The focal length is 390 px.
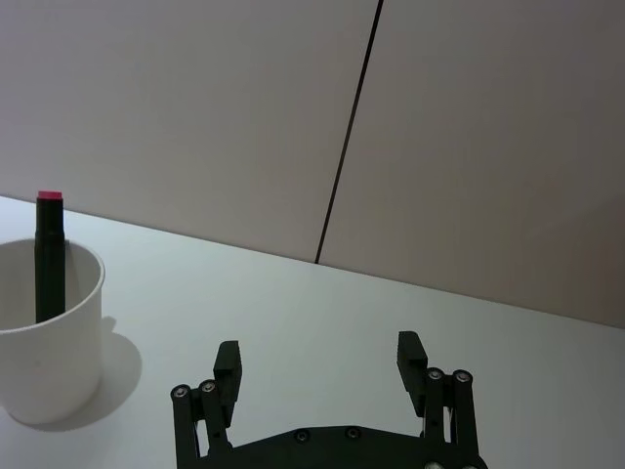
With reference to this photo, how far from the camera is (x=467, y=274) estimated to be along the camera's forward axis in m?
0.444

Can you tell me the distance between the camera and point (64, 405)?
0.855 feet

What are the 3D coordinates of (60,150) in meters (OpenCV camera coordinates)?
(-0.281, -0.095, 0.428)

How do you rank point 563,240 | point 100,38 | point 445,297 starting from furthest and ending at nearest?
point 445,297
point 563,240
point 100,38

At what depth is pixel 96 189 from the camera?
0.449m

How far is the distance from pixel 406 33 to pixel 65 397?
37.6 cm

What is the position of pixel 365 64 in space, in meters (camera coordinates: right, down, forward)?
(0.050, -0.153, 0.344)

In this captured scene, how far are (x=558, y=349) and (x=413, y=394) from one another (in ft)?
1.182

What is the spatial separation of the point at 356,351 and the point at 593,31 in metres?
0.331

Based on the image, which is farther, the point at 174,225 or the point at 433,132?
the point at 174,225

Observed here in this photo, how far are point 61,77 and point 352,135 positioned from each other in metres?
0.298

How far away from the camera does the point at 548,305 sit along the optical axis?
452 millimetres

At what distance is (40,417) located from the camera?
0.258 meters

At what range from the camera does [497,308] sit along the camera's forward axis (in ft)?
1.492

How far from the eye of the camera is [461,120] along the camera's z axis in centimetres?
35.1

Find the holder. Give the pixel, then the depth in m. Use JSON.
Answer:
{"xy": [44, 342], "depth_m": 0.214}

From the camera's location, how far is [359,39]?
32.9cm

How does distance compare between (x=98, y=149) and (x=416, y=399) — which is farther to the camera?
(x=98, y=149)
